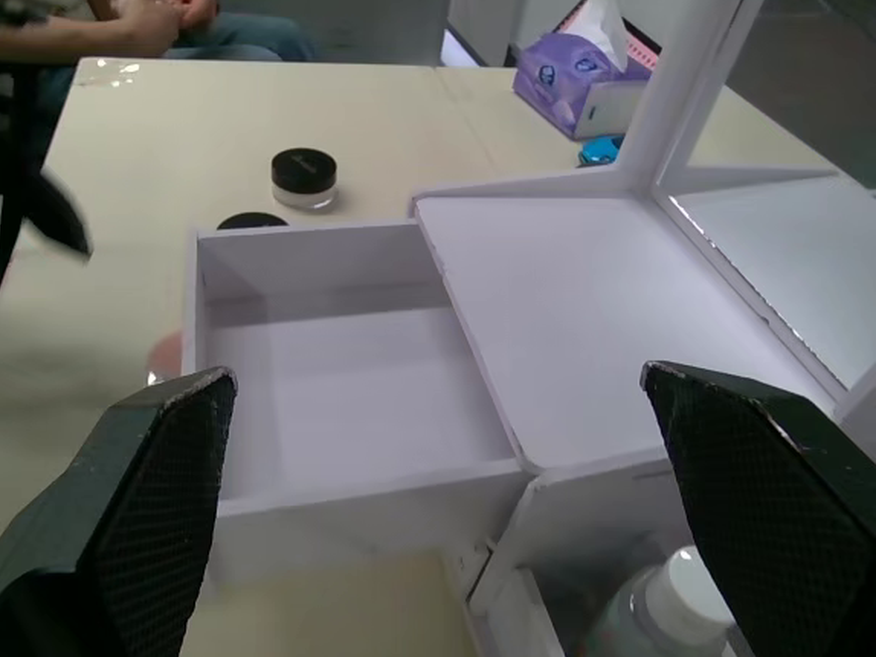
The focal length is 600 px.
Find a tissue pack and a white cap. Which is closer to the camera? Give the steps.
Tissue pack: pixel (565, 78), depth: about 61.1 cm
White cap: pixel (687, 608), depth: about 17.0 cm
Depths: 17.0 < 61.1
Closer to the camera: white cap
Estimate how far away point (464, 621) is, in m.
0.265
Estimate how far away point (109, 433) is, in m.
0.070
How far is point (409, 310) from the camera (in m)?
0.293
